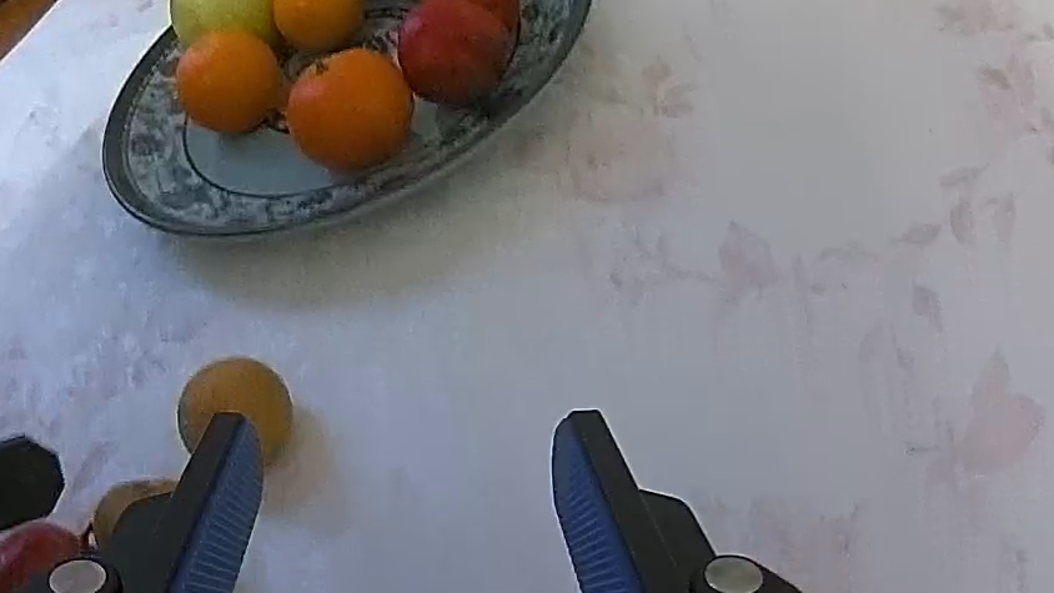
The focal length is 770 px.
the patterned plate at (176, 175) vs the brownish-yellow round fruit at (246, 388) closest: the brownish-yellow round fruit
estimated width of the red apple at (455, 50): 3.0 centimeters
